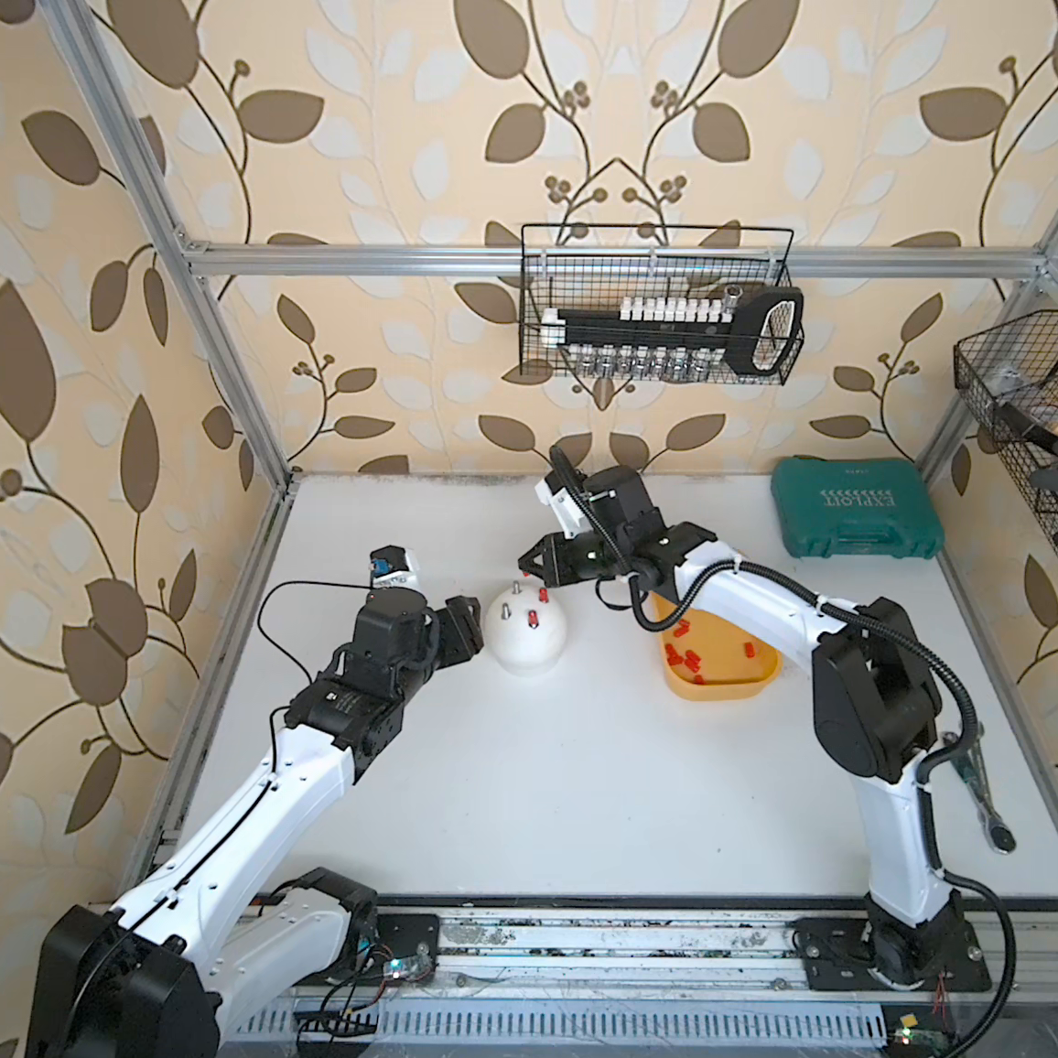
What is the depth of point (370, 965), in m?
0.725
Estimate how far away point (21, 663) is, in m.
0.685
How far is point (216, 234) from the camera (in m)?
0.934
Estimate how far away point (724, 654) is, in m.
0.994
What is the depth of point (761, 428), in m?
1.190
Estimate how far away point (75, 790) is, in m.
0.764
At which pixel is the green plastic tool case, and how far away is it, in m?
(828, 507), 1.125 m
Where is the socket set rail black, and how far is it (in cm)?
(757, 331), 85.6 cm
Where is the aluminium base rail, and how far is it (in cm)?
(492, 977), 73.7 cm
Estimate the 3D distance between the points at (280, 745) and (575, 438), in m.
0.794
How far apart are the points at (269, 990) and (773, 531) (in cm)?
93.8
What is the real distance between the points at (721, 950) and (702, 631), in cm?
41.5
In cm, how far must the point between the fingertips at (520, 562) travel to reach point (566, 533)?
11.2
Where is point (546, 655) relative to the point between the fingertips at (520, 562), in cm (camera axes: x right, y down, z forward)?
3.6, 12.8, 1.2
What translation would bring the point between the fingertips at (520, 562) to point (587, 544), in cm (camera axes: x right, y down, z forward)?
8.6, -2.5, -10.3
